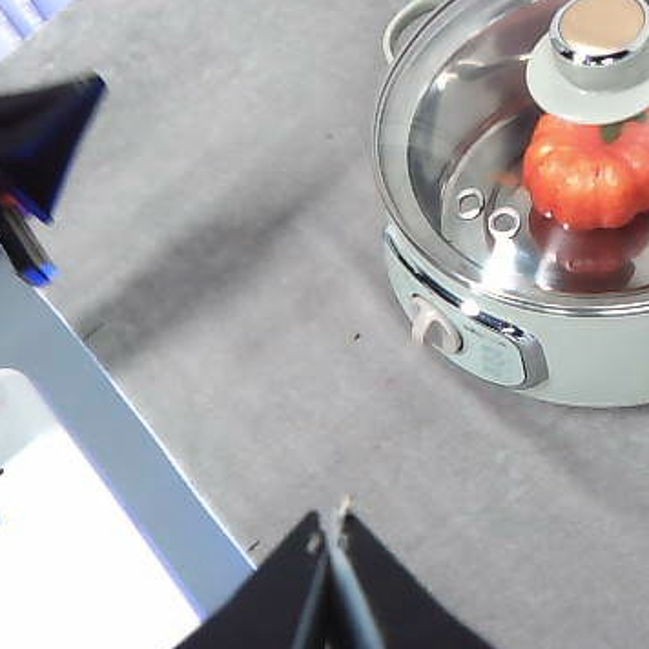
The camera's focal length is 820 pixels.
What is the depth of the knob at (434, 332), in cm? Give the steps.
Actual size ≈ 3.4 cm
Endpoints: (414, 312), (455, 353)
Size in pixels = √((455 − 414)² + (353 − 312)²) = 58 px
Distance = focal length × actual size / size in pixels = 820 × 3.4 / 58 = 48.1 cm
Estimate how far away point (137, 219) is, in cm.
66.7
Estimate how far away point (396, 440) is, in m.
0.531
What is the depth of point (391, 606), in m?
0.097
